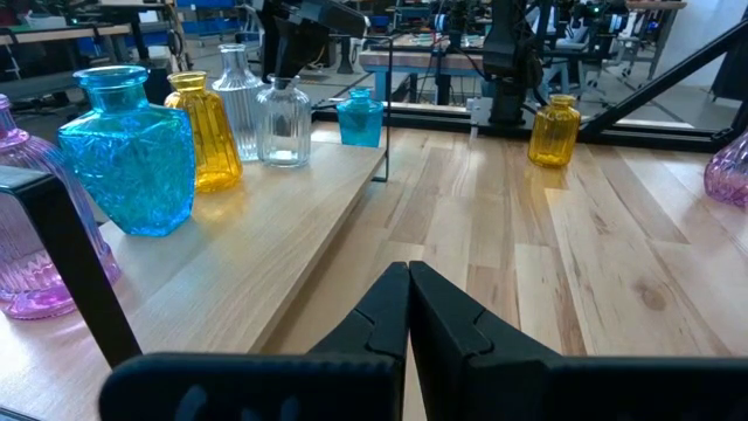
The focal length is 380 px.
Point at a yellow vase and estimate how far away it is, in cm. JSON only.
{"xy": [216, 156], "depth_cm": 37.5}
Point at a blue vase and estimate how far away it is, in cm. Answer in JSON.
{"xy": [129, 147], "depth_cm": 25.9}
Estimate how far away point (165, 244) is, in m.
0.303
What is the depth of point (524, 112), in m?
0.701
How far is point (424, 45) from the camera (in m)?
1.754
